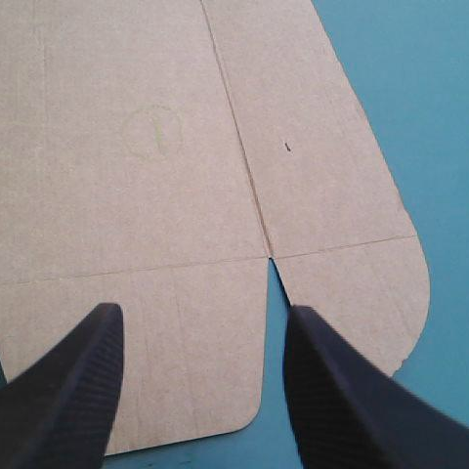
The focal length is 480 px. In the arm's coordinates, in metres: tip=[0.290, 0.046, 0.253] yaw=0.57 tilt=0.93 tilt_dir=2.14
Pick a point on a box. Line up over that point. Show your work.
Box: pixel (123, 147)
Spot straight below the gripper: (197, 436)
Error right in the image: about -0.057 m
Error up in the image: about 0.190 m
Image right, in the arm's axes = (cos(yaw), sin(yaw)) = (cos(0.57), sin(0.57)) = (0.842, 0.540)
Image up, in the arm's axes = (-sin(yaw), cos(yaw)) = (-0.540, 0.842)
Move = error right * image right + error up * image up = -0.057 * (0.842, 0.540) + 0.190 * (-0.540, 0.842) = (-0.151, 0.129) m
New position = tip + move = (0.290, 0.046) + (-0.151, 0.129) = (0.139, 0.175) m
Length of the move = sqrt((-0.151)^2 + 0.129^2) = 0.199 m
Lined up already (within 0.02 m)? 0.199 >= 0.02, so no
